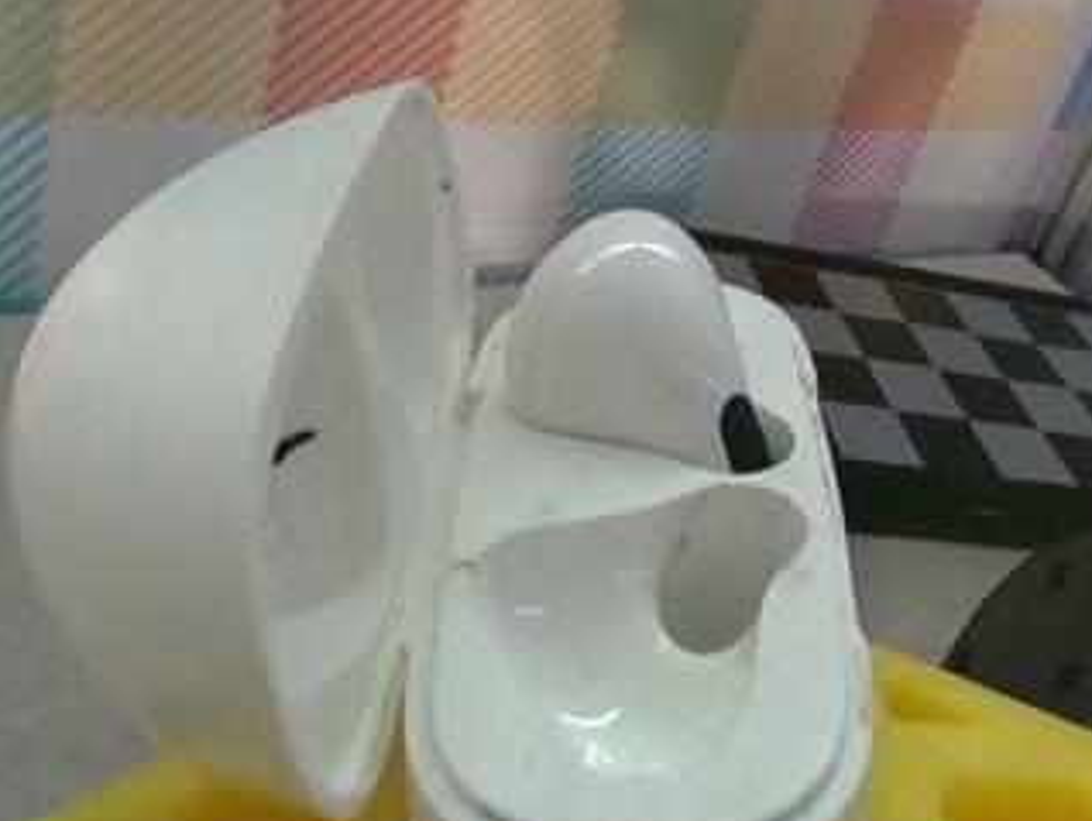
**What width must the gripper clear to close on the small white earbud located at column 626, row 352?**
1.3cm

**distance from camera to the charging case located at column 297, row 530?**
6.1cm

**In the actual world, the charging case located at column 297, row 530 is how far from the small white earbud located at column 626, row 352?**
2.1cm

